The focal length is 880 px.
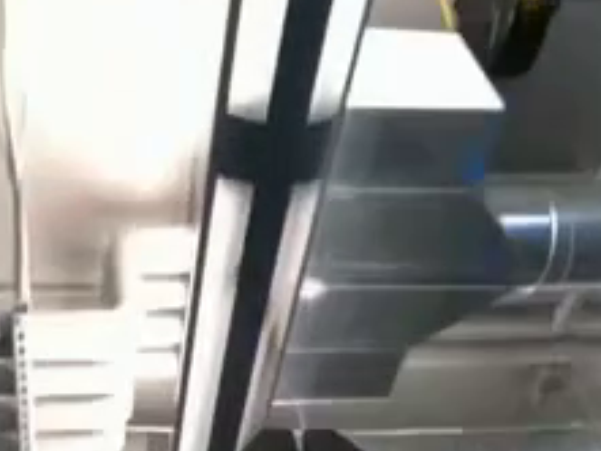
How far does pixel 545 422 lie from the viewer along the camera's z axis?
5.285ft

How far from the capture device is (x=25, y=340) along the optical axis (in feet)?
4.115

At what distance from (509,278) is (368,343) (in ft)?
0.725

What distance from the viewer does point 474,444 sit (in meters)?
1.543

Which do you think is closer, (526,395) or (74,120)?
(74,120)

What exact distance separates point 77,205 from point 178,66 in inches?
9.23

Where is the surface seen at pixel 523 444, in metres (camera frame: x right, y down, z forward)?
(0.390, 0.386, 1.558)

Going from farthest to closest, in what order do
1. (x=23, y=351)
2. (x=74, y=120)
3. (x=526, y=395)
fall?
(x=526, y=395) > (x=23, y=351) > (x=74, y=120)

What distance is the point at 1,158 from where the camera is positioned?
3.608 ft

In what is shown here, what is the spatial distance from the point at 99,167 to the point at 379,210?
0.367m

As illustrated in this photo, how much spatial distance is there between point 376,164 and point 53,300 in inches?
19.39

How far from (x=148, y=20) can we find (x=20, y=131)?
214mm

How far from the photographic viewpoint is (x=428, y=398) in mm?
1541

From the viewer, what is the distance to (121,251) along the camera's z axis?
3.919 feet

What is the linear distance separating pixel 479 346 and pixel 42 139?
80.1 cm

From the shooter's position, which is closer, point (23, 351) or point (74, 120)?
point (74, 120)

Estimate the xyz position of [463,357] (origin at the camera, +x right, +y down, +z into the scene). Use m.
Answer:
(0.274, 0.225, 1.510)

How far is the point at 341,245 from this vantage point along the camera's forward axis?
1.194m

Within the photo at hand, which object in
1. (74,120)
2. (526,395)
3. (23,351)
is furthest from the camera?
(526,395)

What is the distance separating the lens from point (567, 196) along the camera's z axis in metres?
1.254

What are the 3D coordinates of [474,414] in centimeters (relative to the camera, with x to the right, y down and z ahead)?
(30.7, 33.8, 157.5)

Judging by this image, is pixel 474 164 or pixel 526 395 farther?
pixel 526 395

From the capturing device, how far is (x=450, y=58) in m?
1.138
